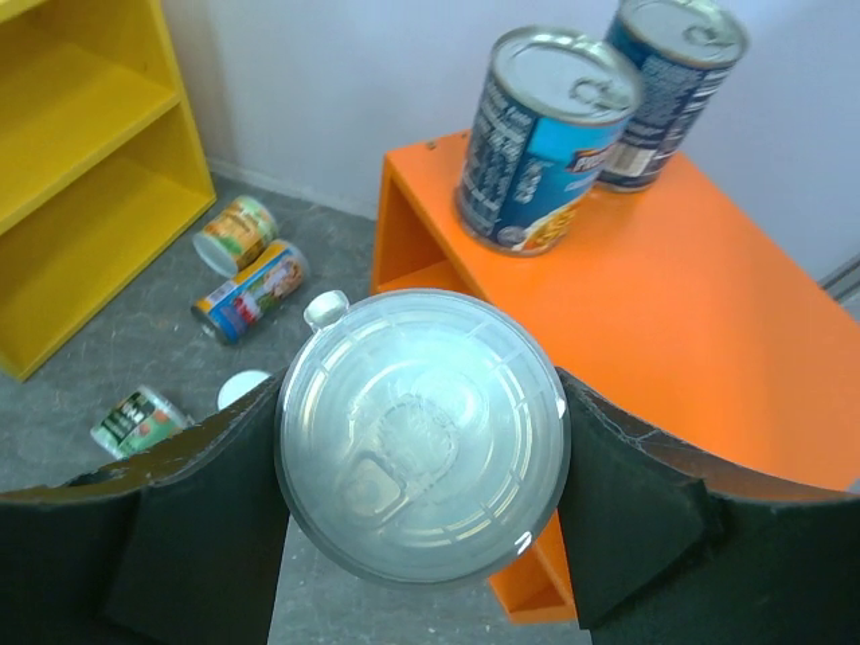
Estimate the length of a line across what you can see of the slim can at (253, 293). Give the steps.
Physical span ≈ 5.7 cm
Edges: (238, 274), (268, 311)
Span in pixels = √((268 − 238)² + (311 − 274)²) = 48 px
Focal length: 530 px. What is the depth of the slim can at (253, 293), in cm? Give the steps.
Depth = focal length × physical span / span in pixels = 530 × 5.7 / 48 = 62.9 cm
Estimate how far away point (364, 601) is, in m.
0.54
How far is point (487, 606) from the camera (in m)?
0.56
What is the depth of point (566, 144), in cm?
27.4
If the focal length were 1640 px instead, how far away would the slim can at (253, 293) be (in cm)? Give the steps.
Depth = focal length × physical span / span in pixels = 1640 × 5.7 / 48 = 194.8 cm
